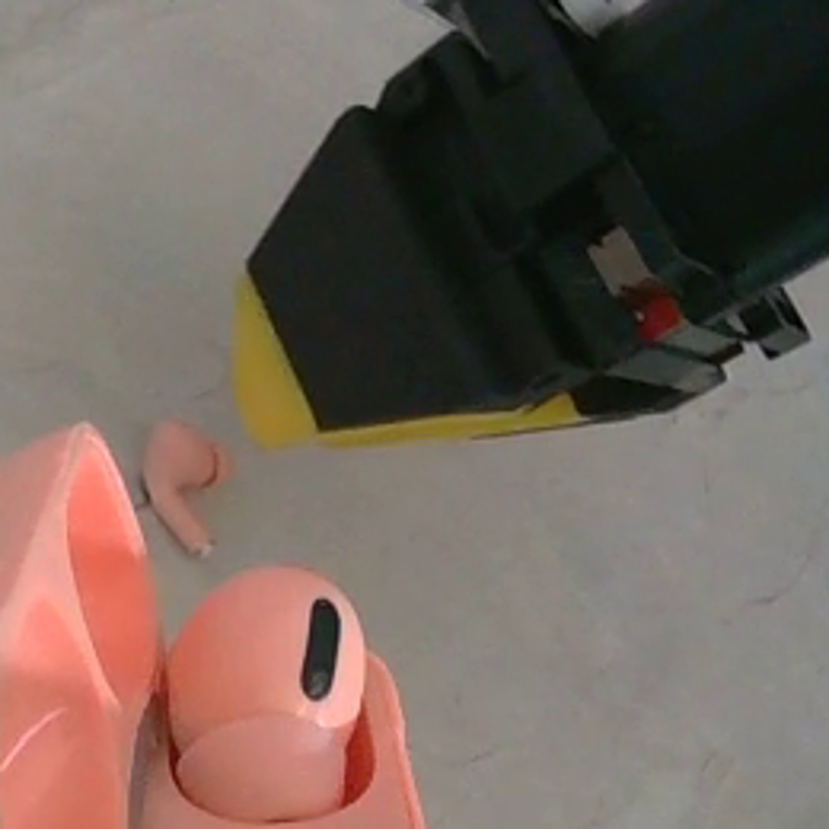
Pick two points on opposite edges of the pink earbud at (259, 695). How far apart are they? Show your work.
Actual span ~ 1.4 cm
Opposite edges: (170, 695), (361, 695)
Span in the image = 361 - 170 = 191 px
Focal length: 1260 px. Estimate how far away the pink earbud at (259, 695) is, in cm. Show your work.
Distance from the camera = focal length * actual span / span in the image = 1260 * 1.4 / 191 = 9.2 cm
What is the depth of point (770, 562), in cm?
42.1
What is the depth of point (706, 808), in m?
0.348
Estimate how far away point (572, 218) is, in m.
0.207
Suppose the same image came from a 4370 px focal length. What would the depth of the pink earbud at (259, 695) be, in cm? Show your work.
Distance from the camera = focal length * actual span / span in the image = 4370 * 1.4 / 191 = 32.0 cm
